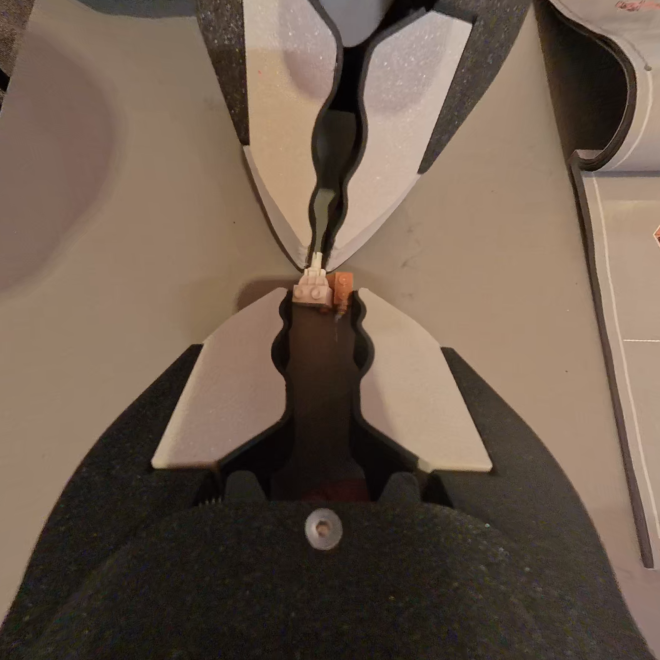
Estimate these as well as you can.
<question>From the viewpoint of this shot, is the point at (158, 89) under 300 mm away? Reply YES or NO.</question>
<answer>YES</answer>
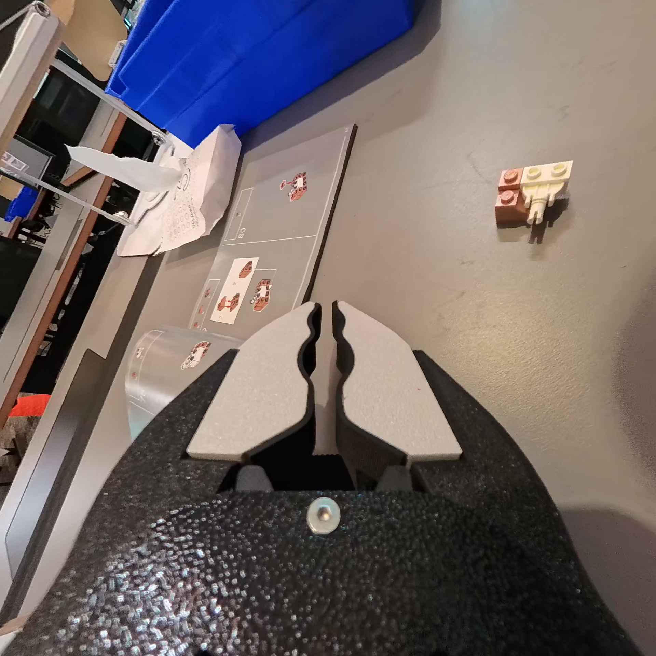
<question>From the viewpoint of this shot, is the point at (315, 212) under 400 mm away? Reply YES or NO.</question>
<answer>YES</answer>
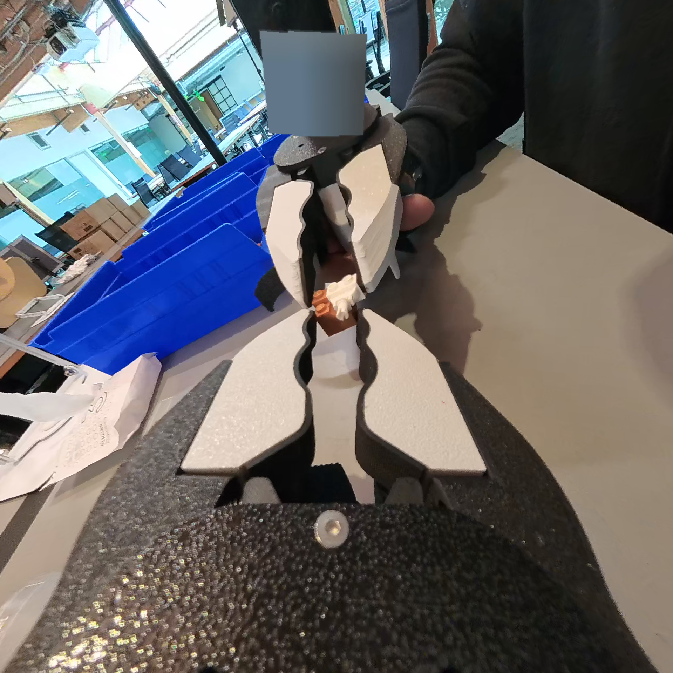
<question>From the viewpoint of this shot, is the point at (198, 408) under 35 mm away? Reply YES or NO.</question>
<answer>NO</answer>
